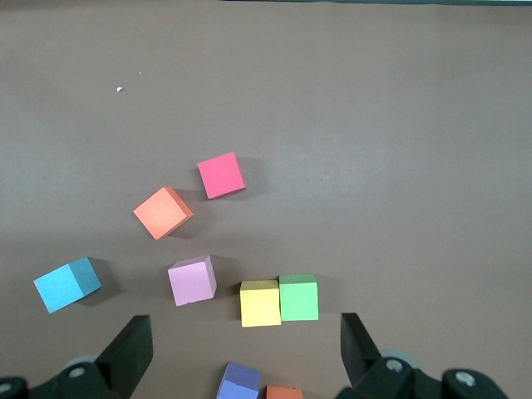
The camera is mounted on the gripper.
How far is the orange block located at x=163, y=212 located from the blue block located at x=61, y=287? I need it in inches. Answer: Close to 7.9 inches.
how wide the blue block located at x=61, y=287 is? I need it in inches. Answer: Just about 2.2 inches.
